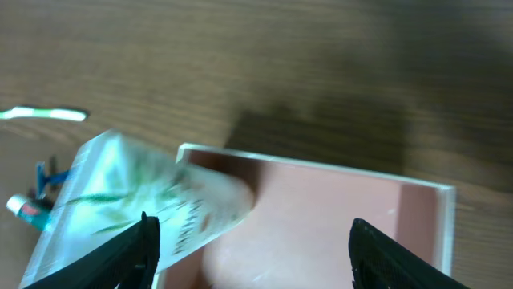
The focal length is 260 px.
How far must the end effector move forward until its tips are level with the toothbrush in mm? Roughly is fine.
about 267mm
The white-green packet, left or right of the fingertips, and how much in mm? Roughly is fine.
46mm left
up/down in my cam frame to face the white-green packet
up
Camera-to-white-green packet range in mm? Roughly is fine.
about 93mm
